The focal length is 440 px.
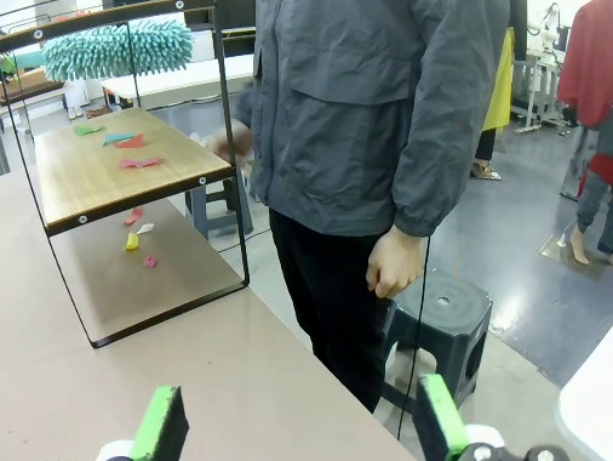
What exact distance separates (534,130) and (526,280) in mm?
2696

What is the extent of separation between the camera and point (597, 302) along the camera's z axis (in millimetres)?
1692

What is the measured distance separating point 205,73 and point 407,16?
65.88 inches

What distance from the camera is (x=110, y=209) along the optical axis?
15.74 inches

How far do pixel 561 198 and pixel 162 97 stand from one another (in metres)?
2.48

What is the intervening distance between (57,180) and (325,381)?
38.1 cm

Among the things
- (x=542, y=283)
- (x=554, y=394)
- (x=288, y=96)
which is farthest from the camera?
(x=542, y=283)

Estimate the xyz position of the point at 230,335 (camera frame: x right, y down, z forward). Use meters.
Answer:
(-0.083, 0.115, 0.468)

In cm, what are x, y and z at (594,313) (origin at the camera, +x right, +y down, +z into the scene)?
(129.4, 33.9, 163.4)

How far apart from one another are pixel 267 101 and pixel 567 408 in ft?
2.00

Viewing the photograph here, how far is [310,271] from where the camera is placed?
80.2 centimetres

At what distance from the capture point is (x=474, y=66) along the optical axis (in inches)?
19.43

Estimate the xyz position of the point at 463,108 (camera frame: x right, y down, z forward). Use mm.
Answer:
(198, -155, 514)

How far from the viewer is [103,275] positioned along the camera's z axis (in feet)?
1.86

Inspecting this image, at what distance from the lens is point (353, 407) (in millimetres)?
381

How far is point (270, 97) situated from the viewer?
69.2cm

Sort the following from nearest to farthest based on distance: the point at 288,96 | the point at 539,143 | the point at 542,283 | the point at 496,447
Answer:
the point at 496,447
the point at 288,96
the point at 542,283
the point at 539,143

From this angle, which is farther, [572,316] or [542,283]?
[542,283]

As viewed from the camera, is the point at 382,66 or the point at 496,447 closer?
the point at 496,447

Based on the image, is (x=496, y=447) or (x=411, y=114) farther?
(x=411, y=114)

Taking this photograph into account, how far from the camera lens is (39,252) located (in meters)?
0.62

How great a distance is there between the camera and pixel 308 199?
27.48 inches

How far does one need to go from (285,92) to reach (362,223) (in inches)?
9.17
